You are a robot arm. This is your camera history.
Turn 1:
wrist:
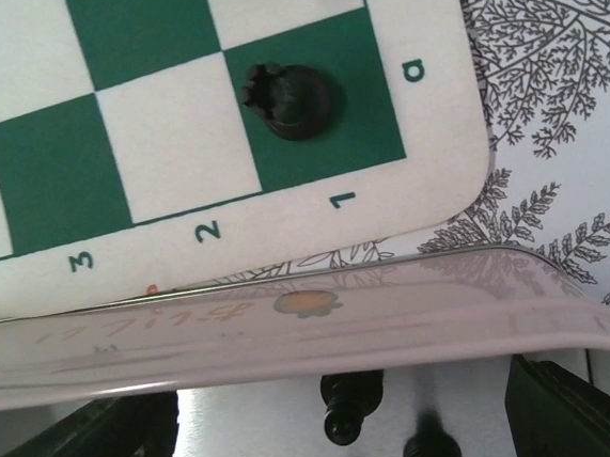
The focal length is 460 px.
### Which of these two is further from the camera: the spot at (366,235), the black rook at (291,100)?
spot at (366,235)

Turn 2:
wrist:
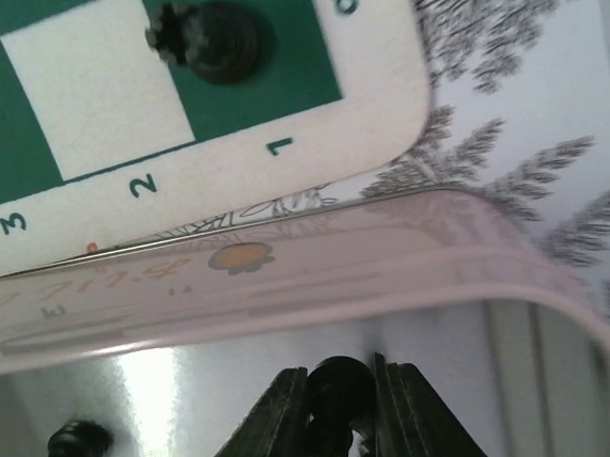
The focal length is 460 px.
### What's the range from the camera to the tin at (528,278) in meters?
0.060

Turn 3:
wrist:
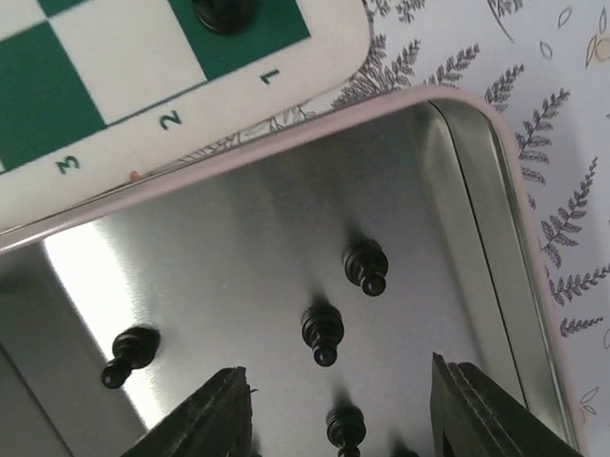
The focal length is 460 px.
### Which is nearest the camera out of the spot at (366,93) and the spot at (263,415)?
spot at (366,93)

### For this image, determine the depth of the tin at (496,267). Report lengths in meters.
0.168

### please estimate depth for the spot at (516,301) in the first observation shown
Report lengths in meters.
0.072

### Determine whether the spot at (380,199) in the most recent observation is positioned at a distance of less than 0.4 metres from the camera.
Yes

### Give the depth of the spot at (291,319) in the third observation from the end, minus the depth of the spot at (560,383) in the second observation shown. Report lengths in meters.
-0.031

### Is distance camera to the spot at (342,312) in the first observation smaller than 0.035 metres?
No

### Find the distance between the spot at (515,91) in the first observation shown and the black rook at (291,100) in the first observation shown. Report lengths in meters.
0.054

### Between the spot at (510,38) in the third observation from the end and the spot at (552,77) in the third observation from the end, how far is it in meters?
0.013

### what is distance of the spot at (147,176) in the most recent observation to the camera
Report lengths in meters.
0.164

